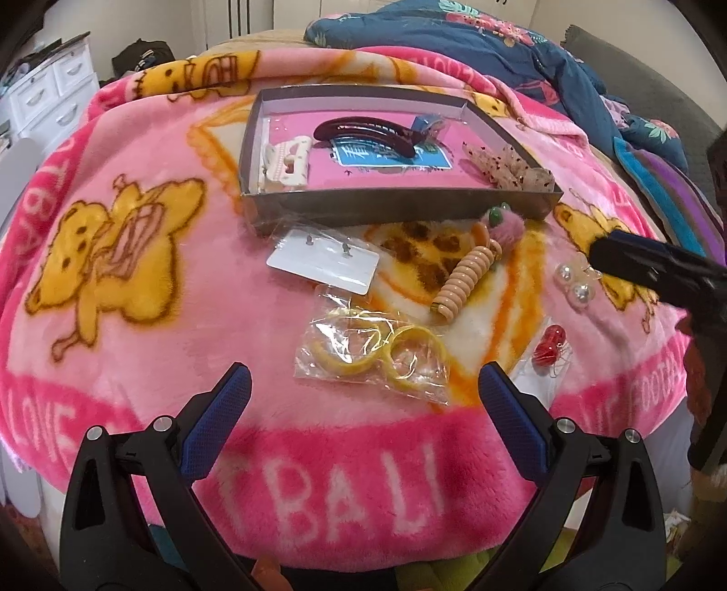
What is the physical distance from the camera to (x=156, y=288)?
15.1cm

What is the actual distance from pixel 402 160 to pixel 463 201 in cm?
9.3

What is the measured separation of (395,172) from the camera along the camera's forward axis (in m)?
0.249

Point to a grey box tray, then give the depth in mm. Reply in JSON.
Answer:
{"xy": [395, 200], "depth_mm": 193}

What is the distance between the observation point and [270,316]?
0.159 metres

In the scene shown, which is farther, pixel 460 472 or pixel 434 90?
pixel 434 90

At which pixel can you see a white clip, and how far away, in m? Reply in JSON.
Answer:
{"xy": [286, 159], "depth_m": 0.198}

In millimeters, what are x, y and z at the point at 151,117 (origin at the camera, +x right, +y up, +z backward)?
(-296, 241, -251)

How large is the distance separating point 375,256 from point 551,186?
20.9 centimetres

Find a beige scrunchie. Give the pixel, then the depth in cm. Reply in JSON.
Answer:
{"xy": [509, 168], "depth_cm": 25.2}

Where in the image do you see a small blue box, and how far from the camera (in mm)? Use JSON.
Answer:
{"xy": [427, 123], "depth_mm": 260}

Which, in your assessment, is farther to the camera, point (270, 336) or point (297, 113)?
point (297, 113)

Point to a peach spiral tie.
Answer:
(459, 282)

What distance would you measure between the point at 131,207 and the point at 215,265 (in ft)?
0.464

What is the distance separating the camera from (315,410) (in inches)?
5.28

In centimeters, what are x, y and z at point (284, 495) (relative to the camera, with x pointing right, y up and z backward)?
(-3.9, -10.2, -10.7)

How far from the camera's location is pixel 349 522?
0.349 ft

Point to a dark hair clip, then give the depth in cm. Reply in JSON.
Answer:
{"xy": [364, 132], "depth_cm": 25.7}

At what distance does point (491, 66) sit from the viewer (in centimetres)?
42.4

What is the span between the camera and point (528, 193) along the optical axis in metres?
0.213

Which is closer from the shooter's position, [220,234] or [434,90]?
[220,234]

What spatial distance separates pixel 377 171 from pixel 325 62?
0.281 m

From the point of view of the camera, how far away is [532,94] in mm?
494
